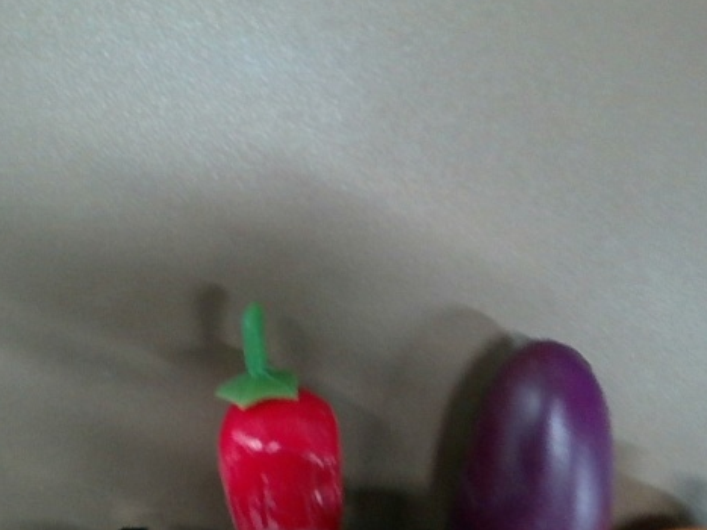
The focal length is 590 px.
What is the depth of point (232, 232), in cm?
14.3
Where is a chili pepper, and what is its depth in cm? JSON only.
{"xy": [277, 435], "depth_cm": 14.0}
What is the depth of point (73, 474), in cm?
15.4
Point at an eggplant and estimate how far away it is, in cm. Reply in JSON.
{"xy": [530, 514], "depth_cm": 13.6}
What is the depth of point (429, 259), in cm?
15.3
